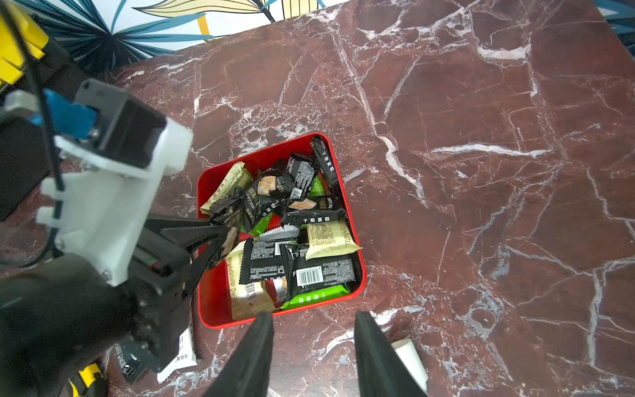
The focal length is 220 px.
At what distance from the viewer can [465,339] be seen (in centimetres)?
23.1

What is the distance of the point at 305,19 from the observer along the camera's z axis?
44.1 centimetres

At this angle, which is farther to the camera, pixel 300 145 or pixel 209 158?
pixel 209 158

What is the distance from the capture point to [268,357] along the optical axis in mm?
88

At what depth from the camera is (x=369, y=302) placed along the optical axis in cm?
26.1

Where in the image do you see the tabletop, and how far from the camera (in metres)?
(481, 206), 0.266 metres

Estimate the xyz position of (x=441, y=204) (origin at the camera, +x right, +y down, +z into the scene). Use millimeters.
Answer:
(161, 11, 277)

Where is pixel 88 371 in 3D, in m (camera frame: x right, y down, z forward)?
(-0.295, 0.217, 0.294)

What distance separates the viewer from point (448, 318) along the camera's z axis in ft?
0.79

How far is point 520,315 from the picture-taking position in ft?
0.75

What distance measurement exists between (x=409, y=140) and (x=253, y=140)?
0.800 feet

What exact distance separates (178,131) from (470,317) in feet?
1.01

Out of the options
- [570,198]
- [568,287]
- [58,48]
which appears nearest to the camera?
[568,287]

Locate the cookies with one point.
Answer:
(298,240)

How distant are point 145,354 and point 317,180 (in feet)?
0.75

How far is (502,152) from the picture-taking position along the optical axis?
0.919ft

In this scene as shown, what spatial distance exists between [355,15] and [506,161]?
34.6 cm

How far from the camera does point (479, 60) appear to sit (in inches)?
12.92

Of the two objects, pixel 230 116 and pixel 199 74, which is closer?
pixel 230 116
